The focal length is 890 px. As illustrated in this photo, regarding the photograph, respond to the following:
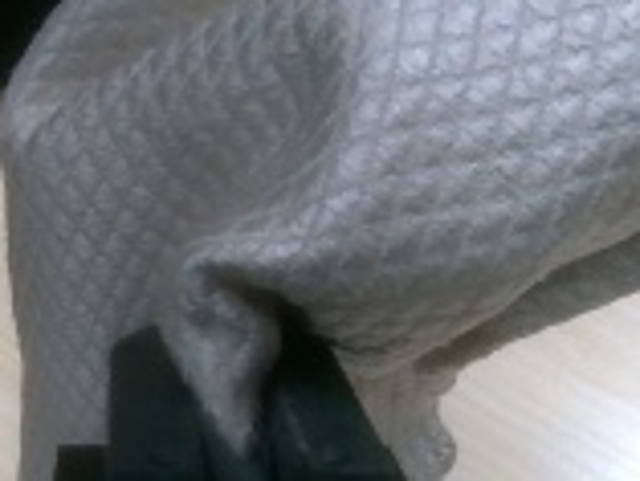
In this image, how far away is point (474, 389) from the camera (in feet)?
1.227

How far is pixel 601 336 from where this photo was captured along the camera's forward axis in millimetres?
431

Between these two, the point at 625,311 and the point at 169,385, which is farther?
the point at 625,311

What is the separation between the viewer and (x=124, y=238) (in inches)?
3.73

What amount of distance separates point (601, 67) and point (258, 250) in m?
0.034

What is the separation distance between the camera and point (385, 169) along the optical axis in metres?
0.085

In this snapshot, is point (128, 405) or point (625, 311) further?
point (625, 311)

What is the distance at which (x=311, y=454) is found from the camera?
75mm

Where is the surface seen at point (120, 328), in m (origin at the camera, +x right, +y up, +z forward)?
(-0.022, -0.010, 0.098)

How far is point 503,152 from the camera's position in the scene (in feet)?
0.282

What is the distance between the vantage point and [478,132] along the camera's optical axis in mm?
86

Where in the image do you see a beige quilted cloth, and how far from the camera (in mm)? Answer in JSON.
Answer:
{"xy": [434, 112], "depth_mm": 85}

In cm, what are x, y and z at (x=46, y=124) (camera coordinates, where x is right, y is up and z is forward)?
(-3.0, 1.3, 9.5)

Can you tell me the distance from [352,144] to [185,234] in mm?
21

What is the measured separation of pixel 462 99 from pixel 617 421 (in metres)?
0.320

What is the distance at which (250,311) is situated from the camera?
0.292 ft

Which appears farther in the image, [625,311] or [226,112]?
[625,311]
